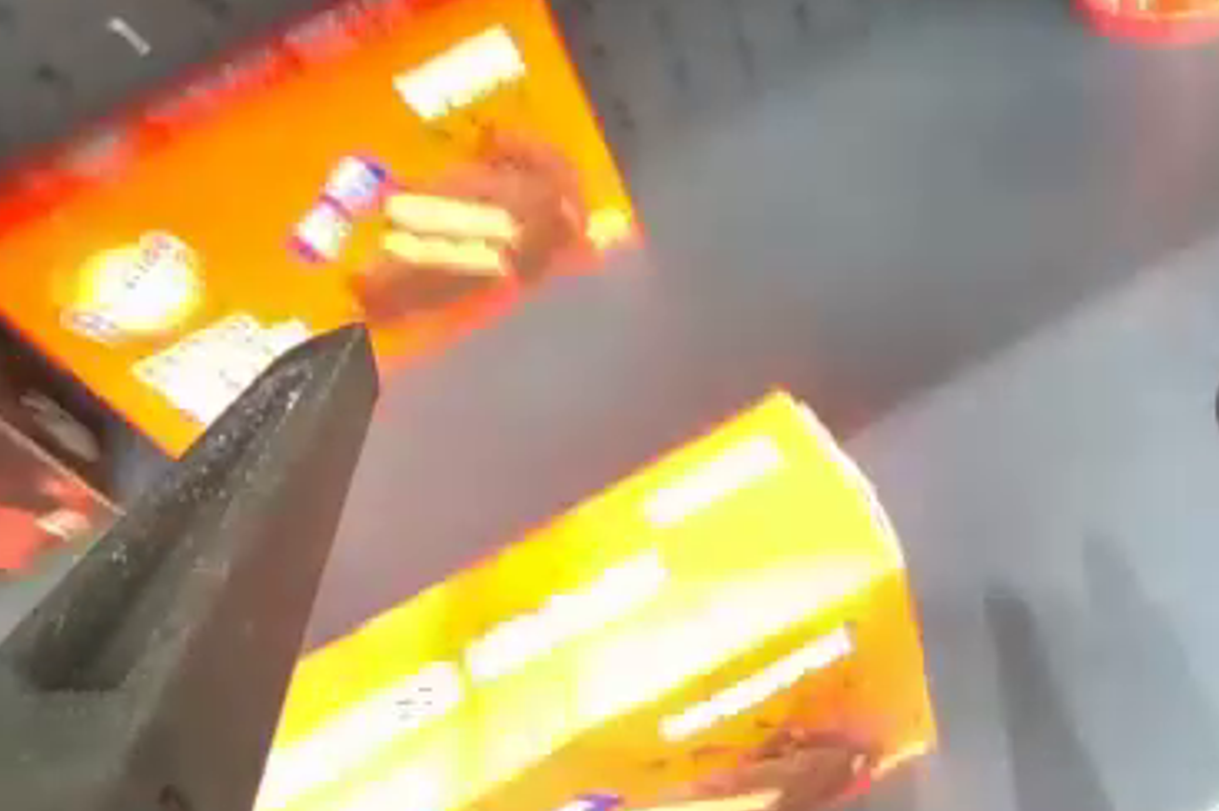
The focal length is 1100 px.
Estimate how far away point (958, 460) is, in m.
0.299
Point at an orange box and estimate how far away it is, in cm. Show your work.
Location: (367, 177)
Edges: (49, 352), (572, 76)
Size in pixels = √((572 − 49)² + (352 − 76)²) = 591 px
Physical size ≈ 17.4 cm
Depth = focal length × physical size / size in pixels = 1100 × 17.4 / 591 = 32.4 cm
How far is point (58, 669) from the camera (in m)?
0.076
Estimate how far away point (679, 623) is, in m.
0.173
